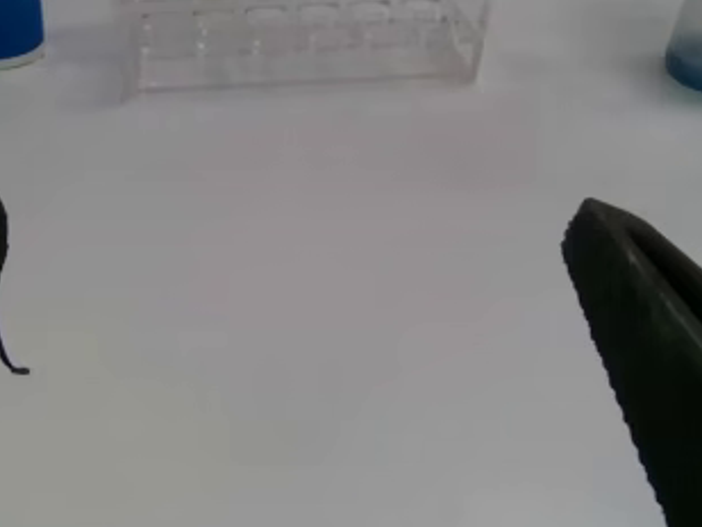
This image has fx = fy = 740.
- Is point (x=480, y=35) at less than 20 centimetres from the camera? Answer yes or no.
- No
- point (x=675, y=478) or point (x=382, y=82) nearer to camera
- Point (x=675, y=478), it seems.
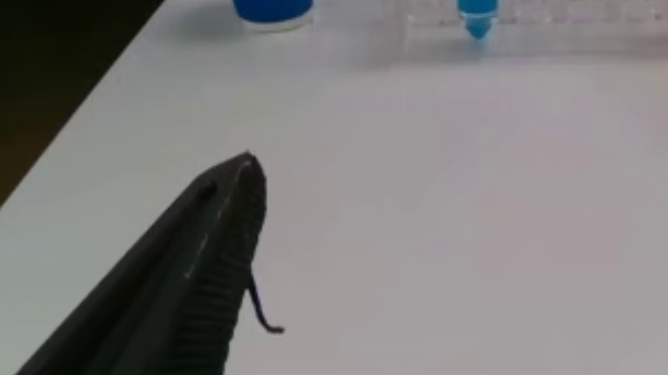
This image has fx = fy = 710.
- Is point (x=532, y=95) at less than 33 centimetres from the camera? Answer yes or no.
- No
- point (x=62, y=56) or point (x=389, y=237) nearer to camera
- Point (x=389, y=237), it seems.
